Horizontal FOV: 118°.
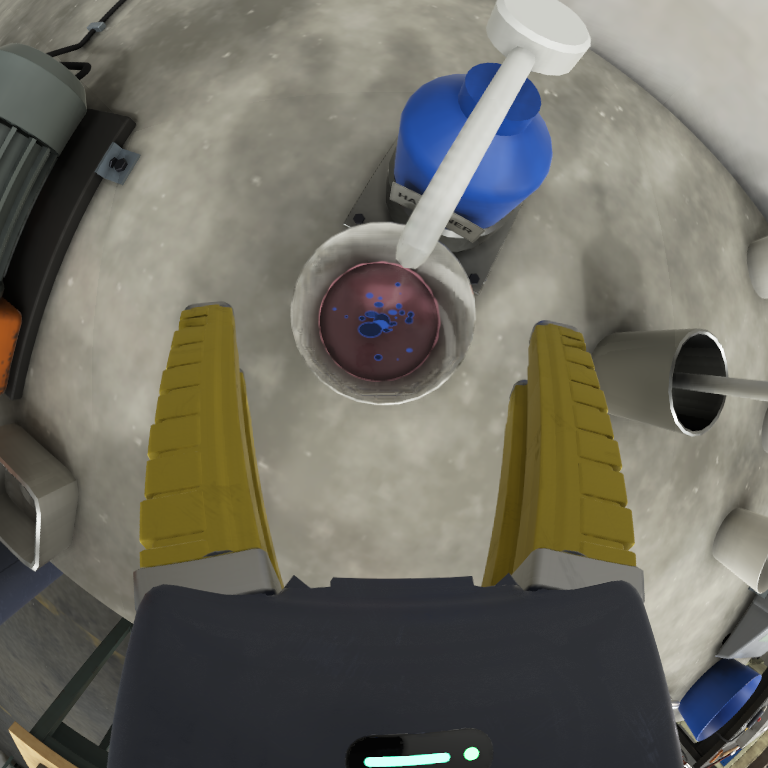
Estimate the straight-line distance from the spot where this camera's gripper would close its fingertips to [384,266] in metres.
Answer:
0.078

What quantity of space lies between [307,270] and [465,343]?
76 mm

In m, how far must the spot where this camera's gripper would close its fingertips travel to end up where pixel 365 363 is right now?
0.061

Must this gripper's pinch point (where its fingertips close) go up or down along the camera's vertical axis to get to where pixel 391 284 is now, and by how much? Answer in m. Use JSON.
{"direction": "up", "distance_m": 0.044}

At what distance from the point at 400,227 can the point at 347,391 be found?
0.248 ft

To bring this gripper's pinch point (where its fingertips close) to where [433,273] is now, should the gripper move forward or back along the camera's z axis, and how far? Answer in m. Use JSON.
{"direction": "forward", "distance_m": 0.037}

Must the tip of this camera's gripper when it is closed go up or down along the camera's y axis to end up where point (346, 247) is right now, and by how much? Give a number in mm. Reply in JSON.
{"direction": "up", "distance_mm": 53}

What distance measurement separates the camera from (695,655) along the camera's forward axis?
29.5cm

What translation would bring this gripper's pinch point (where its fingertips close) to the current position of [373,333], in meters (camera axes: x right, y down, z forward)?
(-0.006, -0.016, 0.055)

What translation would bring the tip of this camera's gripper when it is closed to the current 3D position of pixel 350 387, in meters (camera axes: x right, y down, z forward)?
(-0.015, 0.013, 0.025)

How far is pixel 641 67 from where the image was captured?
209mm

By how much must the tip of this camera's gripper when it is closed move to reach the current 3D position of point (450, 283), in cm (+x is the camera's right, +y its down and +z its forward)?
(3.2, -3.7, 2.7)

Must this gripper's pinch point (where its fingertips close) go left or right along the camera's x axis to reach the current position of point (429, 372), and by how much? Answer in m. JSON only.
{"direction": "right", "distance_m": 0.023}

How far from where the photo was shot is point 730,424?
0.855 ft

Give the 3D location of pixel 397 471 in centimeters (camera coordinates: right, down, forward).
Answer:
(0.9, 5.8, 24.3)

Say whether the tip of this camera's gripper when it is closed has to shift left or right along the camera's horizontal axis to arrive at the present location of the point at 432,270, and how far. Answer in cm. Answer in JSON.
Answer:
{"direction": "right", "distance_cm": 2.5}

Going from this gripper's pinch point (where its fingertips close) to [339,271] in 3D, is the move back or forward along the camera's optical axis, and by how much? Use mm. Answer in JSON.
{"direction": "forward", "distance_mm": 47}

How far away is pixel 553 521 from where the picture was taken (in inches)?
2.64

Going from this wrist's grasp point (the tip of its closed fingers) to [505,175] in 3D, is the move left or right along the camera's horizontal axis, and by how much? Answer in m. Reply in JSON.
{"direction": "right", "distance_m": 0.052}

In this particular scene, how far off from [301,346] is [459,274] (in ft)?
0.250
